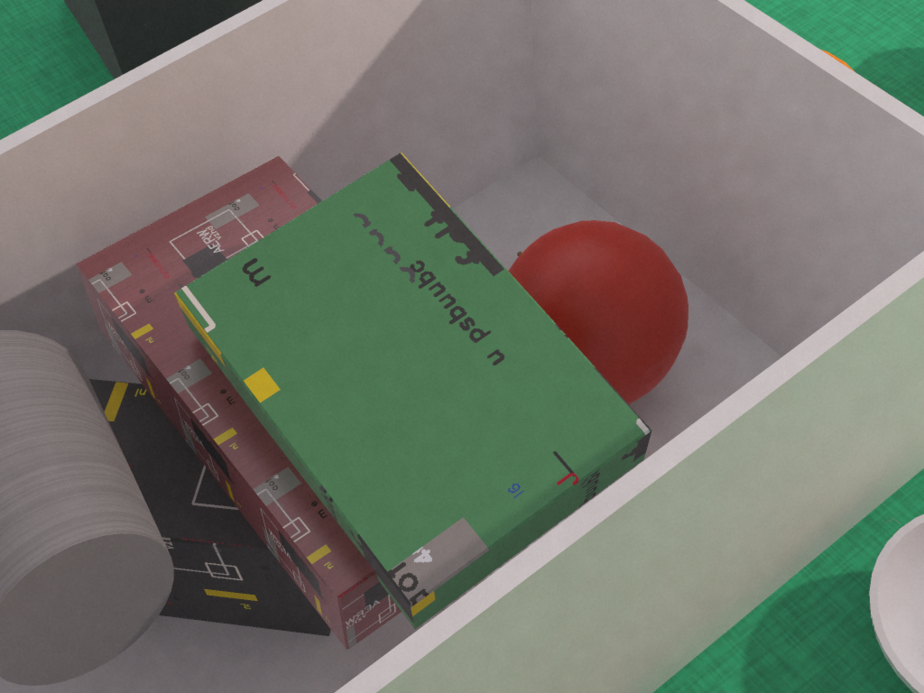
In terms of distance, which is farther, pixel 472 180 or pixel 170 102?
pixel 472 180

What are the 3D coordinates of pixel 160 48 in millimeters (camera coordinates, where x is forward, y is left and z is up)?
(702, 163, 161)

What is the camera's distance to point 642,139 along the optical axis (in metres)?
0.588

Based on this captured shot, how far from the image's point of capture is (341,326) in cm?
44.1

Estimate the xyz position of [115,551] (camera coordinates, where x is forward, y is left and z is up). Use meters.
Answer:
(0.399, 0.107, -0.063)

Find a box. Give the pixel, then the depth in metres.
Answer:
(413, 384), 0.430 metres

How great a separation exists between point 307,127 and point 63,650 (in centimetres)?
24.9

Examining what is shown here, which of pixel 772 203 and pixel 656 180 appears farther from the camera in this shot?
pixel 656 180

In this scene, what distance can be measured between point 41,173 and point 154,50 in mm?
235

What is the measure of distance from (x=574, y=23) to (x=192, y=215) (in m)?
0.196

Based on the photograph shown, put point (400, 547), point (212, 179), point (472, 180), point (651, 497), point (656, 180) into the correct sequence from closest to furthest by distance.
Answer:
point (651, 497), point (400, 547), point (212, 179), point (656, 180), point (472, 180)

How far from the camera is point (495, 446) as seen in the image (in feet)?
1.375

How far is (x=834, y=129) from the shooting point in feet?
1.561

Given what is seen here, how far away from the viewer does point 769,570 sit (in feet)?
1.649

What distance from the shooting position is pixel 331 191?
0.597 m

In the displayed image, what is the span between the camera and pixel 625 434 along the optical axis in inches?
16.54

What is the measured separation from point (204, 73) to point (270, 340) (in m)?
0.130

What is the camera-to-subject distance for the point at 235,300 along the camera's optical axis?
1.463 feet
